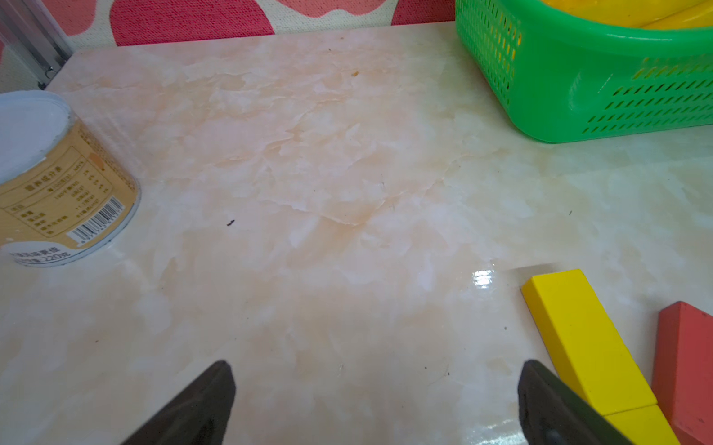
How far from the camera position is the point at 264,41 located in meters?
0.337

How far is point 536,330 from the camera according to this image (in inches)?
6.15

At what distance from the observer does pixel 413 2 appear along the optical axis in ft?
1.130

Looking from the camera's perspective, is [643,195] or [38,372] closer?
[38,372]

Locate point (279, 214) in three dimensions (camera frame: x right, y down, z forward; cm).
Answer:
(-5.1, -0.6, 20.7)

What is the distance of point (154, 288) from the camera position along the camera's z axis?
0.184m

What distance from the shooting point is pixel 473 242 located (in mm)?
187

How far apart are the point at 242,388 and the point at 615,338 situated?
180mm

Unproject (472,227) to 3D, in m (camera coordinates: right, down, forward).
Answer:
(0.076, 0.003, 0.192)

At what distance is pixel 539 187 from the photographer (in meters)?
0.206

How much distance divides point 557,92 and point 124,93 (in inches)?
14.35

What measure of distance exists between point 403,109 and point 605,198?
0.165 metres

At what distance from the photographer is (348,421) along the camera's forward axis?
143 millimetres

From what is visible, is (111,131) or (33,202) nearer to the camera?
(33,202)

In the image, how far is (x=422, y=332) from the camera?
0.160 m

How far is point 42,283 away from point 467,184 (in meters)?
0.268

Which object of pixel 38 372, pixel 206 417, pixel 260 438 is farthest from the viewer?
pixel 38 372

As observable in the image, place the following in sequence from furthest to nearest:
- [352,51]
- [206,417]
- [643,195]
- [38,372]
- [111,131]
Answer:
[352,51]
[111,131]
[643,195]
[38,372]
[206,417]

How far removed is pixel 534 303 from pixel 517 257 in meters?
0.030

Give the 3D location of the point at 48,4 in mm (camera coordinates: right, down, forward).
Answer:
(-314, -211, 321)

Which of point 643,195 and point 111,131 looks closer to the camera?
point 643,195

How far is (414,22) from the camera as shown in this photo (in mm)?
363

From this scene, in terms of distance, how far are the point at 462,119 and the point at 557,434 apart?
221 mm
